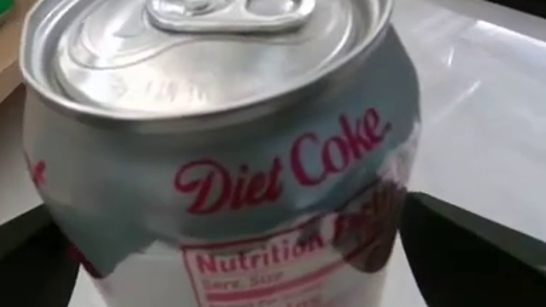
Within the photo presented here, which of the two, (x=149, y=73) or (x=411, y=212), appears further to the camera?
(x=411, y=212)

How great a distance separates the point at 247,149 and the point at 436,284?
0.210ft

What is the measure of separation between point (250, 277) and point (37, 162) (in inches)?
1.53

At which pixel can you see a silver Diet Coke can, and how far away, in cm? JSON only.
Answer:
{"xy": [219, 157], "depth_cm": 6.1}

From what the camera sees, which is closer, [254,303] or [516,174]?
[254,303]

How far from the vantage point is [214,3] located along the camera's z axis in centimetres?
7.8

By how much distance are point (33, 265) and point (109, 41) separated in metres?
0.040

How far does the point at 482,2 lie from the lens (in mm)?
301

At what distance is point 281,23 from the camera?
2.82 inches

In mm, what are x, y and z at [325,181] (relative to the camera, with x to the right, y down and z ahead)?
(7, 4, 67)

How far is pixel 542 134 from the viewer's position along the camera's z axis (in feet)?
0.720

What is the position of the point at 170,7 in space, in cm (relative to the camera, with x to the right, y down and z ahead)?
(-1.8, -2.5, 7.7)

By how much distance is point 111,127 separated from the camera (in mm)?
61

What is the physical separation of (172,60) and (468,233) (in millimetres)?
65

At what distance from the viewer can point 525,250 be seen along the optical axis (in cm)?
8.5

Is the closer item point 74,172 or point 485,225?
point 74,172

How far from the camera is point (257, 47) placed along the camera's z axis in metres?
0.069

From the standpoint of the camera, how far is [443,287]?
0.102 metres
